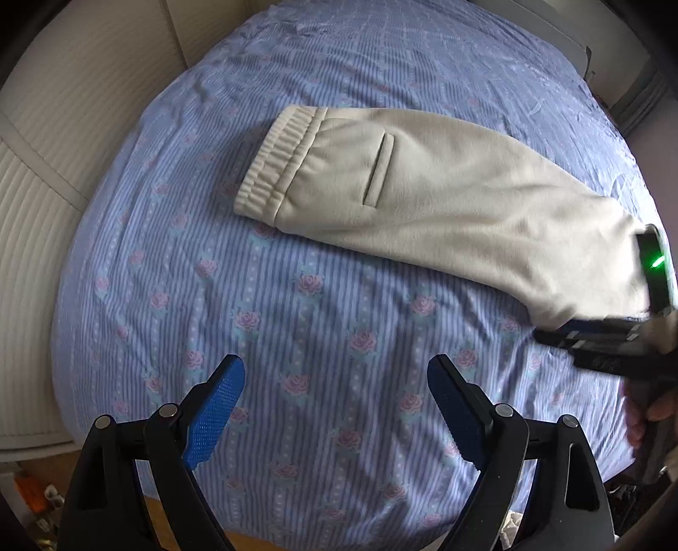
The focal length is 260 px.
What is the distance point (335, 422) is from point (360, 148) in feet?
0.803

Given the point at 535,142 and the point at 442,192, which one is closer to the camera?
the point at 442,192

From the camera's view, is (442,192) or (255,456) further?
(442,192)

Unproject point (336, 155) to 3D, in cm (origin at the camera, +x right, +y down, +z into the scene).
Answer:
(0.0, -12.0, 21.4)

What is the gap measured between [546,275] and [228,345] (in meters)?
0.321

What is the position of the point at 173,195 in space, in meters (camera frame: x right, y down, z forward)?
(-0.188, -0.107, 0.246)

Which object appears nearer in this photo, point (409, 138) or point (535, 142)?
point (409, 138)

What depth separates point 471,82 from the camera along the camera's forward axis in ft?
1.043

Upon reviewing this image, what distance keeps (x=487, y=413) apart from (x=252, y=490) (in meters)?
0.228

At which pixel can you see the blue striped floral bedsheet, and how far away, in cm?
(297, 318), 21.8 cm

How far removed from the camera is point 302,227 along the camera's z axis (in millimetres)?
220

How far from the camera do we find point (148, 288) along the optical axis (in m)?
0.220

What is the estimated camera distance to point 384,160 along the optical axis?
21.8 centimetres

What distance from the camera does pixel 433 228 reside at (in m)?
0.218

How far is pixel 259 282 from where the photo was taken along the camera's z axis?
22.4cm

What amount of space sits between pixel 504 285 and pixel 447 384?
173 mm

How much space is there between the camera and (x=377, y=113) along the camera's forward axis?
25.6cm

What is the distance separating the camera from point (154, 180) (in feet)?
0.822
